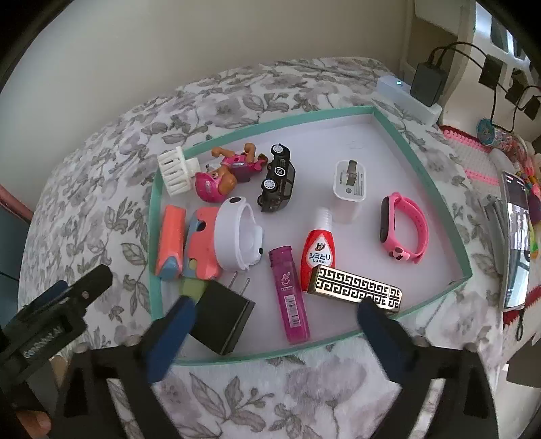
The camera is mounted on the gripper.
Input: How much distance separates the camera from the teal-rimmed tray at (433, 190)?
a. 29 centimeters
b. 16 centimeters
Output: b.
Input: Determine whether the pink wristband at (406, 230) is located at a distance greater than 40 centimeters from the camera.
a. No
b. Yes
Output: a.
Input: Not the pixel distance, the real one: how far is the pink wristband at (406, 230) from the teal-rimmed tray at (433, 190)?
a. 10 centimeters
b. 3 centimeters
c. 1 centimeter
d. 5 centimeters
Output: d.
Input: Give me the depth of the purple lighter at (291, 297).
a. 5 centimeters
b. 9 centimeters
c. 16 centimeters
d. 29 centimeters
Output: c.
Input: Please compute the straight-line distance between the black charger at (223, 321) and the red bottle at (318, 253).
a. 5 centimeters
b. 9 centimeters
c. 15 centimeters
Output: b.
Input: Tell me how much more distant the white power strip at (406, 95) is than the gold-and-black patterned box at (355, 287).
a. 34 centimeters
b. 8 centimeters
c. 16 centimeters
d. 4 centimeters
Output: b.
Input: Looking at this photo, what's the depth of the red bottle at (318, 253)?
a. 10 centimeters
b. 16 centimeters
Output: b.
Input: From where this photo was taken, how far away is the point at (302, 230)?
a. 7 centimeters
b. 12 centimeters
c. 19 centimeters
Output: c.
